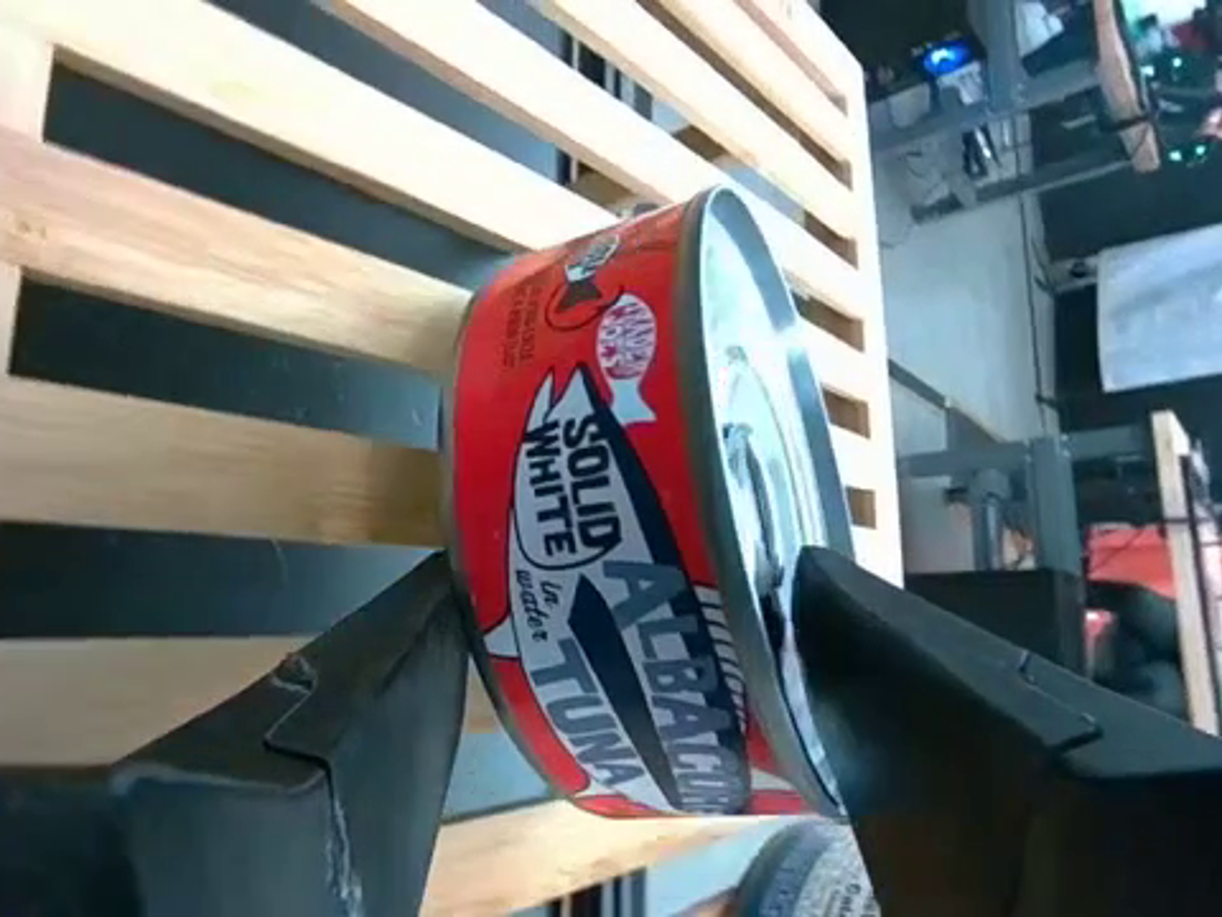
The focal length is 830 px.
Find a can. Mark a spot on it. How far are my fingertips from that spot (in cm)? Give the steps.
Where the fingertips would meet: pixel (653, 594), depth ≈ 10.9 cm
Can: pixel (640, 462), depth ≈ 8.9 cm
Forward = object depth - fingertip depth = 8.9 - 10.9 = -2.0 cm
Right of the fingertips ≈ -0.3 cm
Down from the fingertips ≈ -1.7 cm
Total distance = √(forward² + right² + down²) = √((-2.0)² + (-0.3)² + (-1.7)²) = 2.6 cm
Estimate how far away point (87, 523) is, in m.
0.091
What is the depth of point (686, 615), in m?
0.089
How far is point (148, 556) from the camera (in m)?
0.102
